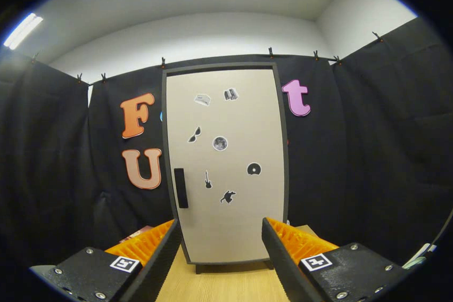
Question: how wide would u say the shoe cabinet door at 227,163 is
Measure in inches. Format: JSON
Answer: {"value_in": 15.0}

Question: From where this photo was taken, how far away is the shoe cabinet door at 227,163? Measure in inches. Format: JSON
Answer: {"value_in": 20.4}

